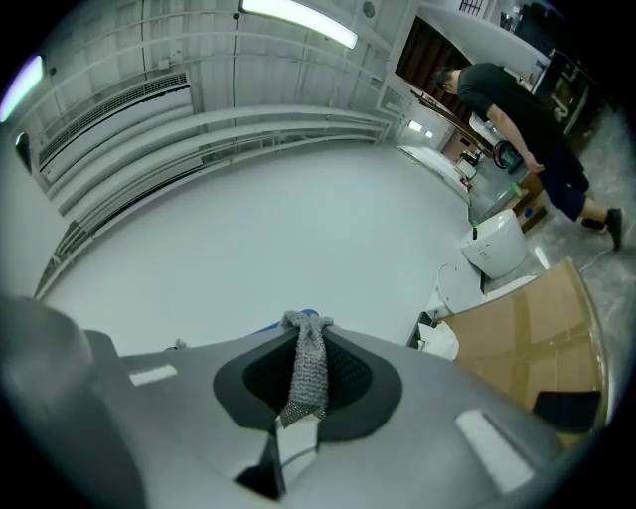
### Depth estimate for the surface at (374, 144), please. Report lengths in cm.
Roughly 226.5 cm.

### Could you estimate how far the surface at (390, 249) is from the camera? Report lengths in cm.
Roughly 100.3 cm.

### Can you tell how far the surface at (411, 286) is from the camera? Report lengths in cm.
Roughly 84.1 cm.

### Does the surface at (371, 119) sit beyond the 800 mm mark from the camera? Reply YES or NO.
YES.

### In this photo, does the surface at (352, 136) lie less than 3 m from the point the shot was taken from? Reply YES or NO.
YES.

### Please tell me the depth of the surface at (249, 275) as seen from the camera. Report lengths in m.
Roughly 0.736 m.

